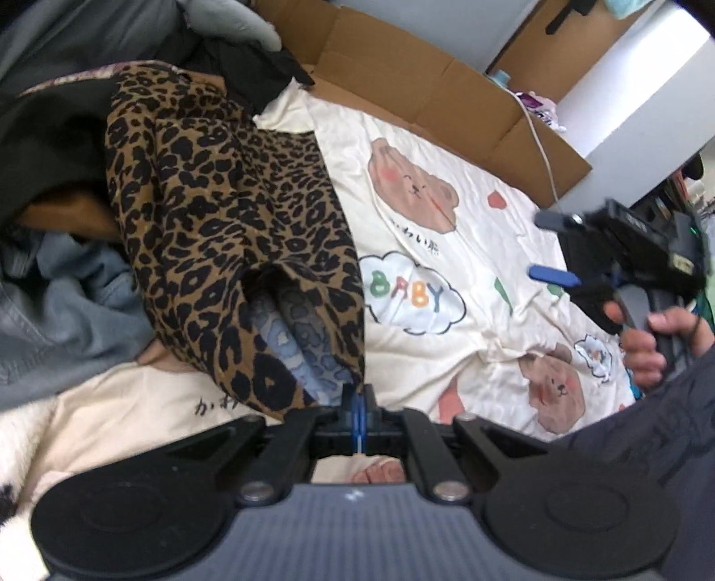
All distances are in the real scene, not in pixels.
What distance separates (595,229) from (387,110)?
0.715 meters

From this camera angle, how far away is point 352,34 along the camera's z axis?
0.592m

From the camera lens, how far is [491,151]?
0.730 metres

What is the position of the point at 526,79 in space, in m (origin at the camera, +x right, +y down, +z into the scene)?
(0.532, -0.735, 0.751)

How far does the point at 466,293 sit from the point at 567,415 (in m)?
0.297

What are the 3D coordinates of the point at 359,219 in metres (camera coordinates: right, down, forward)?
(0.004, -0.147, 0.505)

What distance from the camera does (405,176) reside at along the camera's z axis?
600 mm

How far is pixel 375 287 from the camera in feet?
1.464

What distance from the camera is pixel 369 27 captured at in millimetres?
568

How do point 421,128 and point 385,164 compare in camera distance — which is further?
point 421,128

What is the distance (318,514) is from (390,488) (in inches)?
0.62

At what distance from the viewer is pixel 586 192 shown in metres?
0.704

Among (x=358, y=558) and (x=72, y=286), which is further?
(x=72, y=286)

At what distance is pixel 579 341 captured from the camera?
610 millimetres

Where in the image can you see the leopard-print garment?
(233,232)

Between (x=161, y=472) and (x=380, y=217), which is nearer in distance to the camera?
(x=161, y=472)

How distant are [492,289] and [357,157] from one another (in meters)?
0.338

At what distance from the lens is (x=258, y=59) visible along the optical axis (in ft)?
1.505
